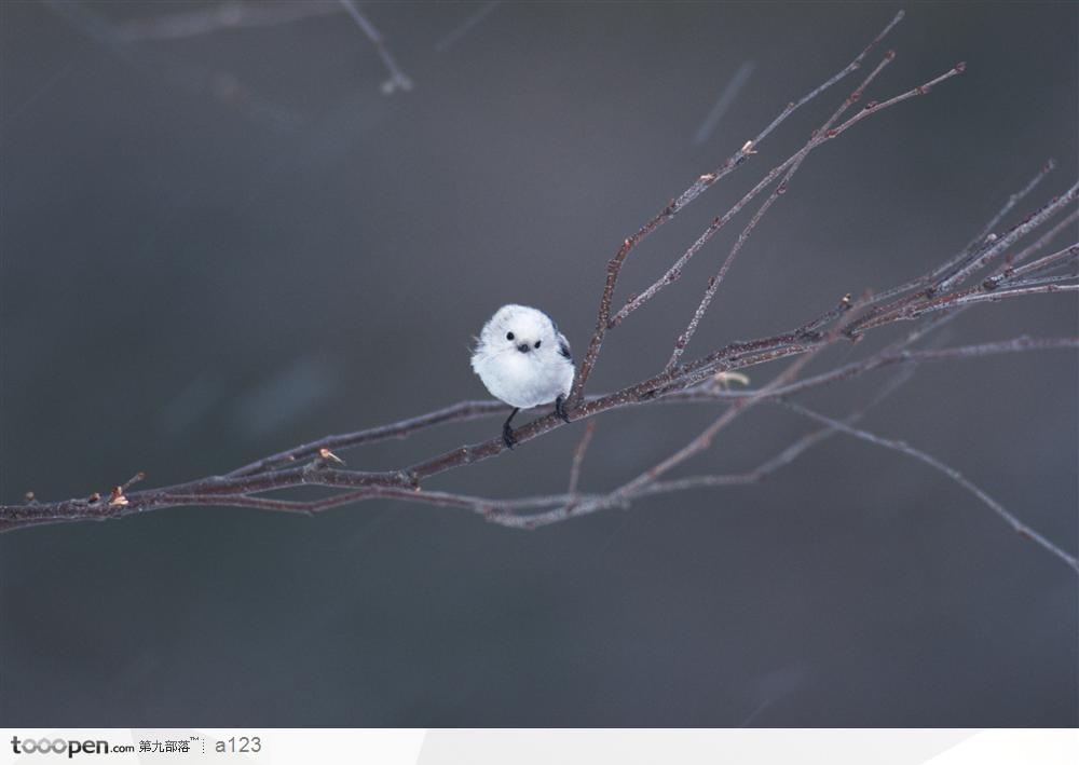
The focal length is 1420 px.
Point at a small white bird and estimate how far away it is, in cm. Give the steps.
Position in the image: (523, 361)
Opposite edges: (507, 305), (516, 442)
Size in the image = √((516 - 507)² + (442 - 305)²) = 137 px
Physical size ≈ 7.5 cm
Distance from the camera = focal length · physical size / size in the image = 1420 · 7.5 / 137 = 77.7 cm
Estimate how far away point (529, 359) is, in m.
0.772
